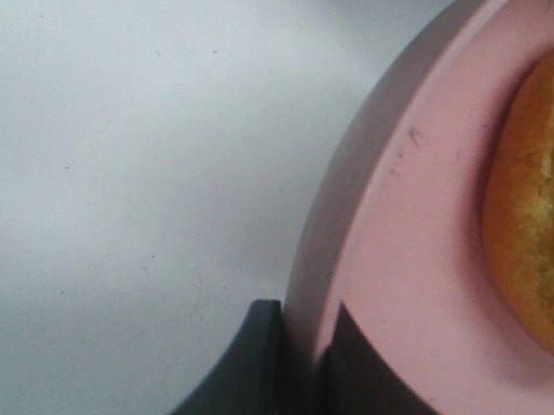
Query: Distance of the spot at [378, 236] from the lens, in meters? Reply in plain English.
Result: The spot at [378, 236] has a depth from the camera of 0.127 m.
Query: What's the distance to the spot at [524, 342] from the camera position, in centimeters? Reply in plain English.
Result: Along the camera's viewing axis, the spot at [524, 342] is 15.7 cm out.
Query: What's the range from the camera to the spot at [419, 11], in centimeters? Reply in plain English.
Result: The spot at [419, 11] lies at roughly 30.1 cm from the camera.
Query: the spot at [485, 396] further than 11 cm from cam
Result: Yes
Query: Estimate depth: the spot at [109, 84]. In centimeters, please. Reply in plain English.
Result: From the viewpoint of this photo, the spot at [109, 84] is 21.3 cm away.
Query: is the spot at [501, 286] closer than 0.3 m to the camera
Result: Yes
